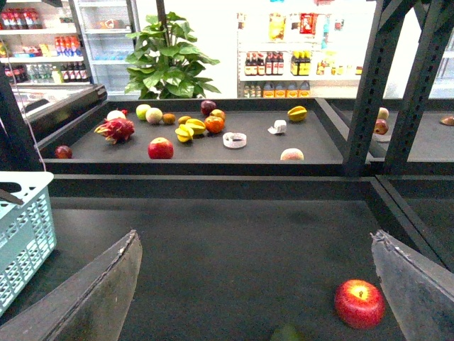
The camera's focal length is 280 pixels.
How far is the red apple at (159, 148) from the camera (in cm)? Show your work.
Physical span ≈ 9.0 cm
Endpoints: (147, 148), (173, 148)
Span in the image = 173 - 147 = 26 px
Depth = focal length · physical span / span in the image = 280 · 9.0 / 26 = 96.9 cm
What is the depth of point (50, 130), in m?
1.168
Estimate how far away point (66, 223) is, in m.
0.746
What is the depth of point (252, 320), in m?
0.513
